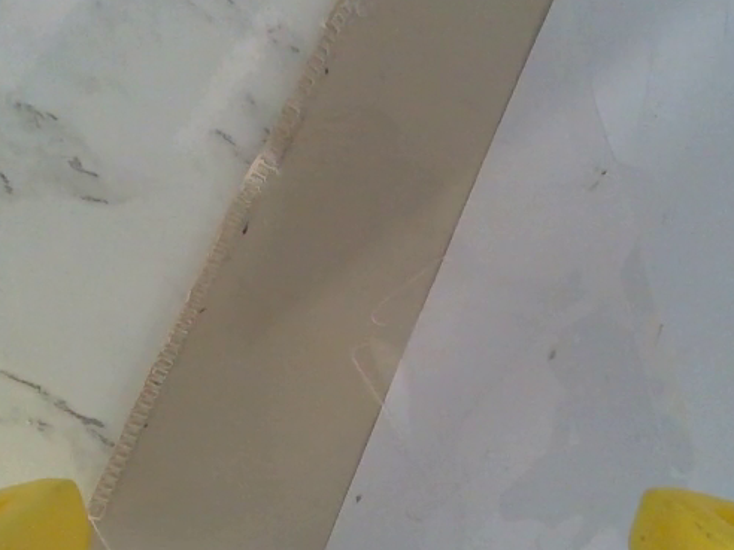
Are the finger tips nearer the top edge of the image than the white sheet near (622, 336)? no
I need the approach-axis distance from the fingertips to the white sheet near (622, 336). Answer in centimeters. about 6.3 centimeters
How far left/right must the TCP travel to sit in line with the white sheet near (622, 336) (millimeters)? right by 67 millimeters
